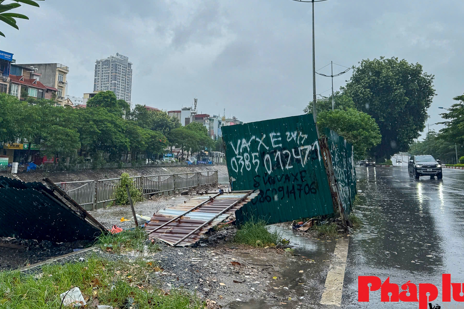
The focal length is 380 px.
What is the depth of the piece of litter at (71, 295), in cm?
391.4
